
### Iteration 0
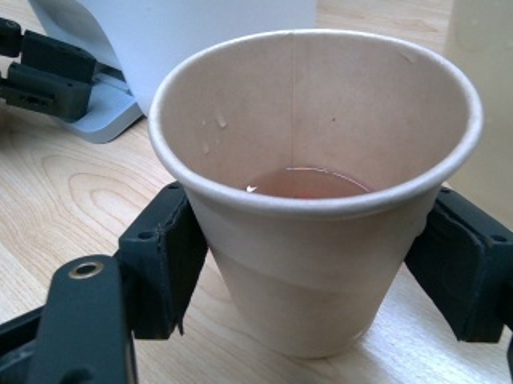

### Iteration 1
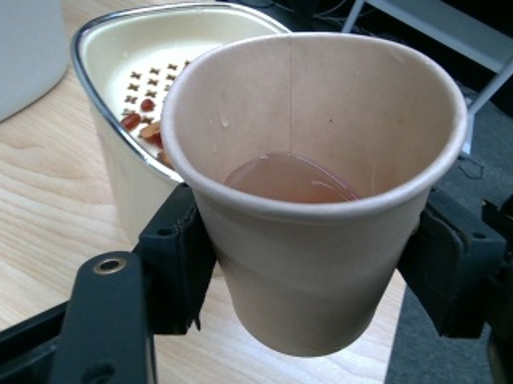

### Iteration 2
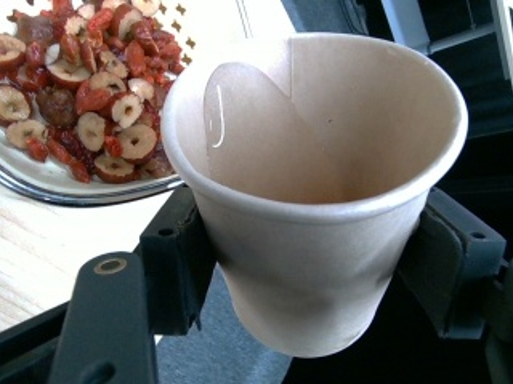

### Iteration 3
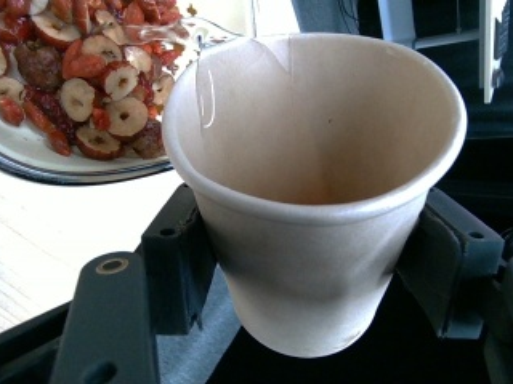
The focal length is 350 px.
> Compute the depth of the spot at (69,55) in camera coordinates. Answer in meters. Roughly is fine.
~0.12 m
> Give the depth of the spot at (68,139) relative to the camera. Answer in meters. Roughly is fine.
~0.14 m
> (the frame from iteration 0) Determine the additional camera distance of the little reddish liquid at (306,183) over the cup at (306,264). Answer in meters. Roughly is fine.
~0.06 m
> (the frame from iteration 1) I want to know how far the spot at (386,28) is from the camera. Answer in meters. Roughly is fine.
~1.88 m
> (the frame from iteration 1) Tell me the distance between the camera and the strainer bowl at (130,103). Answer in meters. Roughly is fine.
~0.20 m
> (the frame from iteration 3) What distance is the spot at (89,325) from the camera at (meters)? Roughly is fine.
~0.05 m
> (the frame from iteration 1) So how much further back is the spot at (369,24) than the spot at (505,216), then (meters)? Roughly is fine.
~0.72 m
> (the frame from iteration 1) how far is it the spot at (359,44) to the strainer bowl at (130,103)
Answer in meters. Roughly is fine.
~0.15 m
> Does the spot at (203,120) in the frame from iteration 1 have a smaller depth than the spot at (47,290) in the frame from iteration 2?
Yes
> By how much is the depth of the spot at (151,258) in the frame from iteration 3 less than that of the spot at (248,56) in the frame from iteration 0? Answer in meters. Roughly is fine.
0.02 m
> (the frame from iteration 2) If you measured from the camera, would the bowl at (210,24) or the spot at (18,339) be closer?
The spot at (18,339)
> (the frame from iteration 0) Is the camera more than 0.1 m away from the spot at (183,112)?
No
